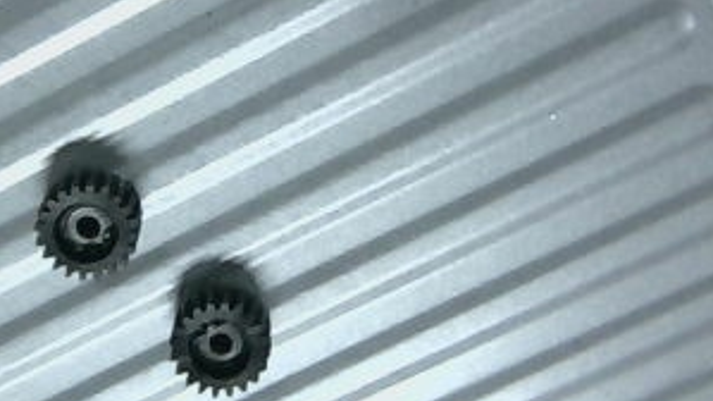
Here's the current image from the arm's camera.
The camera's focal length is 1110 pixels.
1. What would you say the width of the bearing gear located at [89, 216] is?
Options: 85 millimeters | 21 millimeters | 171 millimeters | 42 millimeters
21 millimeters
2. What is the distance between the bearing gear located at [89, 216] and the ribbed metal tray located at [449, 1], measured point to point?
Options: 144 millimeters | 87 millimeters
87 millimeters
